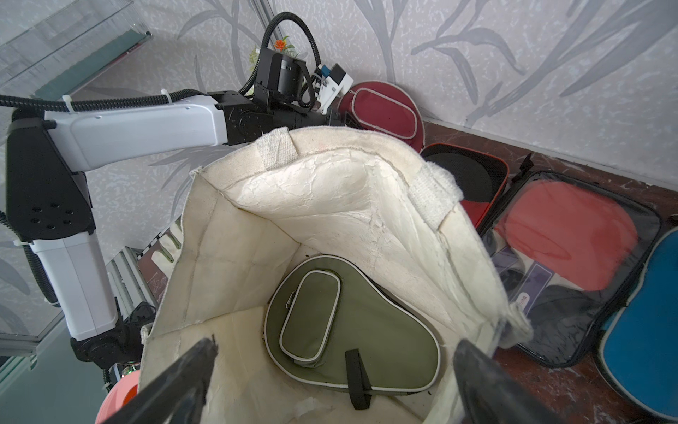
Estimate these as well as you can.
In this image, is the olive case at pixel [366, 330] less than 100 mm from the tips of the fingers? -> no
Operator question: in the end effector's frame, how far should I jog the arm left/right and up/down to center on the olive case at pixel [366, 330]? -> 55 mm right and 241 mm down
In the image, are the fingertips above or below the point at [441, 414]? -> above
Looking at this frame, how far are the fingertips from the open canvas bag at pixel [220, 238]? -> around 239 mm
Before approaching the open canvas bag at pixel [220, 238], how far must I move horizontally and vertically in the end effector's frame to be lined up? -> 137 mm left and 67 mm down
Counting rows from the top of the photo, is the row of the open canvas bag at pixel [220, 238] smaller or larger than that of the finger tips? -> smaller
